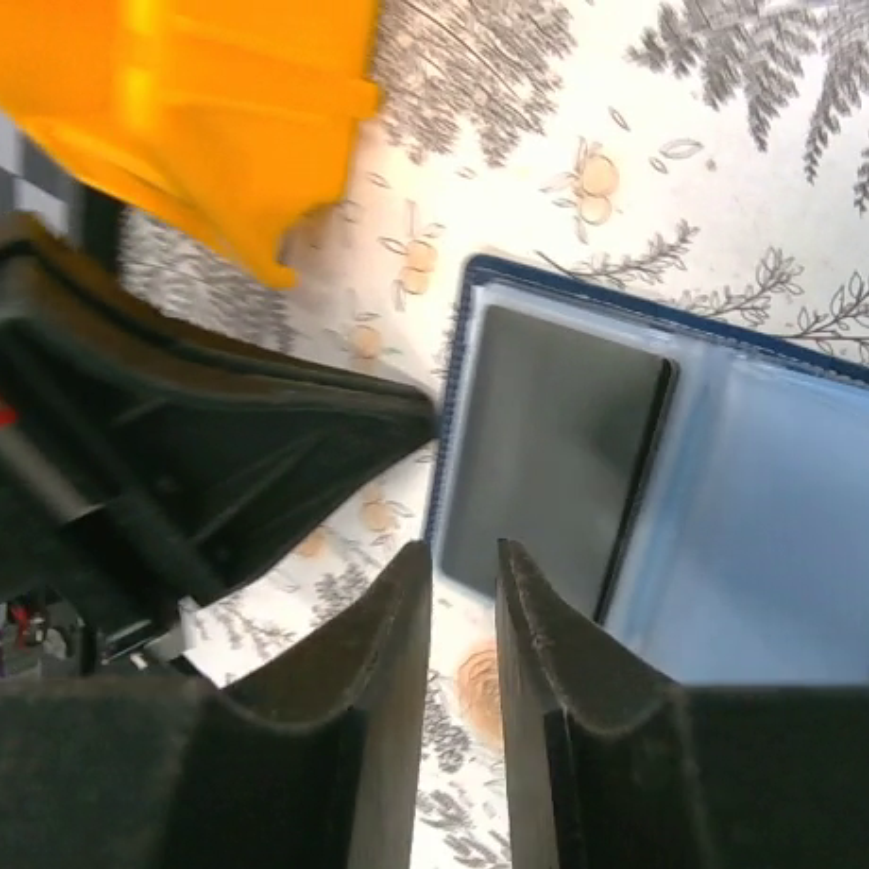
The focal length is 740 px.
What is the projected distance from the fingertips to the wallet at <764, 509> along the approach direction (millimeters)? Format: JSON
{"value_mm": 20}
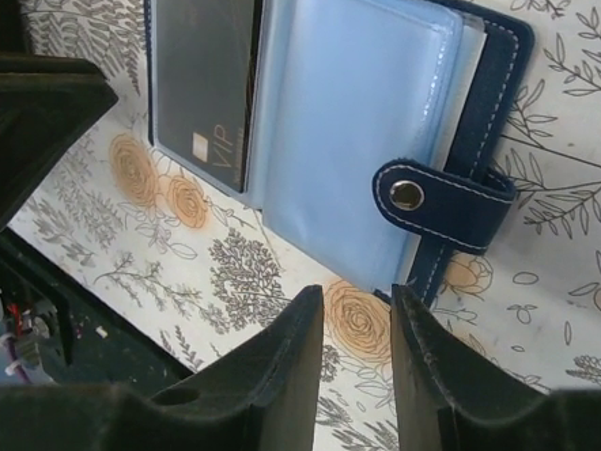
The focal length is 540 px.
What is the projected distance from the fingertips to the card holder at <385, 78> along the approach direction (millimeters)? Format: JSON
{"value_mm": 55}
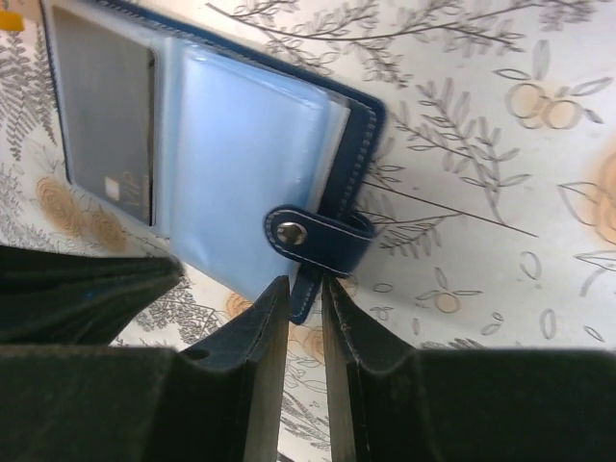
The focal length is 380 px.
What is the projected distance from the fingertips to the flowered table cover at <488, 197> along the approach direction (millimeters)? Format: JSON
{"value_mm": 8}
